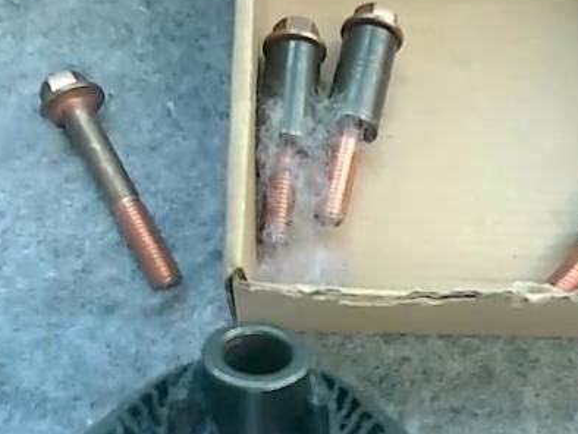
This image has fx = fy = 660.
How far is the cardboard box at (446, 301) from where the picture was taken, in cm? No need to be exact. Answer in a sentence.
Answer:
The cardboard box at (446, 301) sits 15 cm from the camera.
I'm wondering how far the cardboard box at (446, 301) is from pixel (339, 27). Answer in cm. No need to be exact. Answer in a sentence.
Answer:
The distance of pixel (339, 27) from the cardboard box at (446, 301) is about 12 cm.
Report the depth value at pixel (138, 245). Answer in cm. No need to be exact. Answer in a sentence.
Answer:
From the lens, pixel (138, 245) is about 19 cm away.
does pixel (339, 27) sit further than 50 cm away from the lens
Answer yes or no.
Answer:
no
